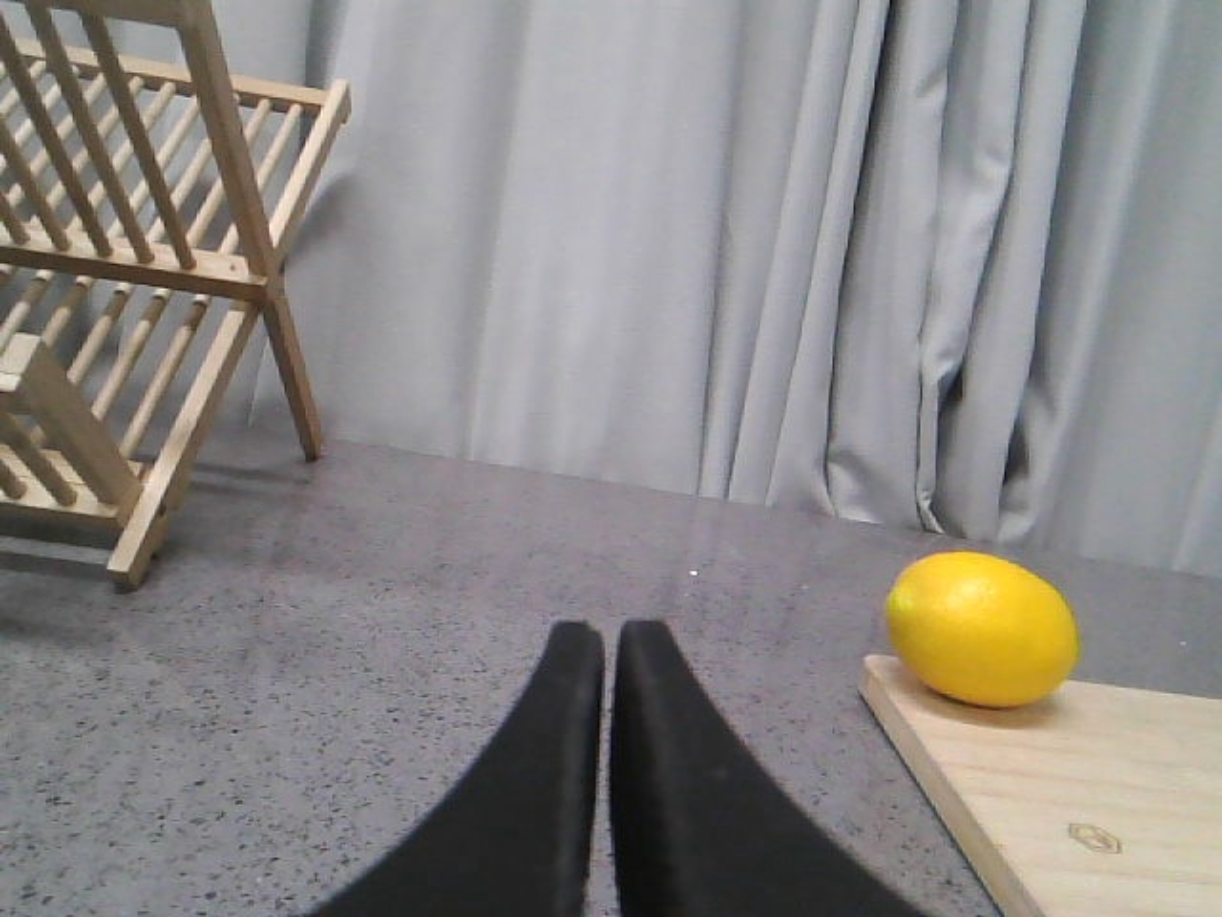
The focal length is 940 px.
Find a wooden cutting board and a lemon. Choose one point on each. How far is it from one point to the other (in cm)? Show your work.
Wooden cutting board: pixel (1079, 797), depth: about 35.1 cm
Lemon: pixel (982, 629), depth: about 38.5 cm
Offset in the image plane: about 5.8 cm
Depth offset = 38.5 - 35.1 = 3.4 cm
Straight-line distance = sqrt(offset in the image plane^2 + depth offset^2) = sqrt(5.8^2 + 3.4^2) = 6.7 cm
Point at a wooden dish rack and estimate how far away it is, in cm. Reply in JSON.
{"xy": [159, 180], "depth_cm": 46.6}
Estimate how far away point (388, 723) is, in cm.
35.9
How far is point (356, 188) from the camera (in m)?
0.731
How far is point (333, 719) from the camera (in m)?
0.356
